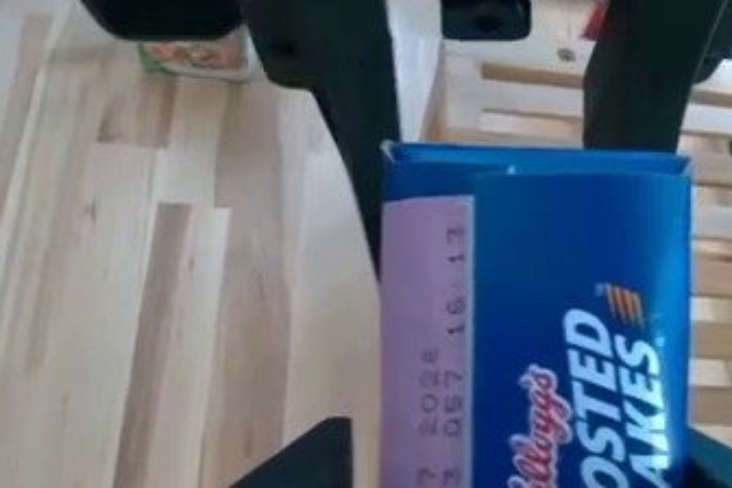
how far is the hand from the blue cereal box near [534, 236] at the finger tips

37mm, roughly.

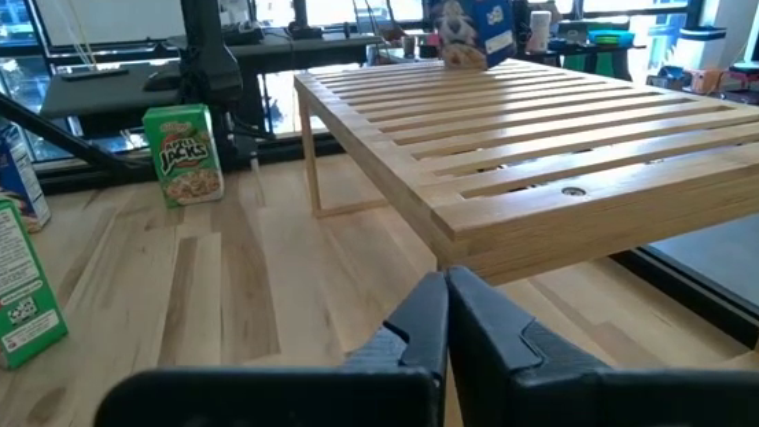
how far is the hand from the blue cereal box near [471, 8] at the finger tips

397mm, roughly.

